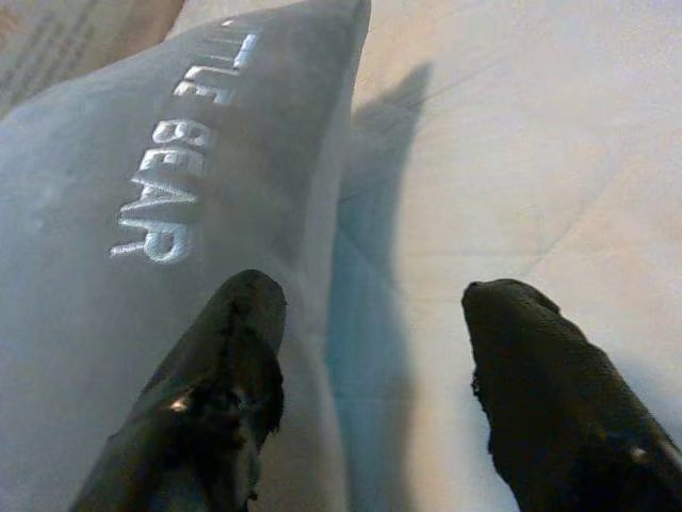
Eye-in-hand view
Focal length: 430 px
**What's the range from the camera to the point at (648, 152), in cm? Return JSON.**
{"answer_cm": 16.9}

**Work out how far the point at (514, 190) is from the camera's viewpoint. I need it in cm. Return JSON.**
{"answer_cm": 19.9}

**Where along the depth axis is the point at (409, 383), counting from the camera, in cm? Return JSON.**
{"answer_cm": 18.5}

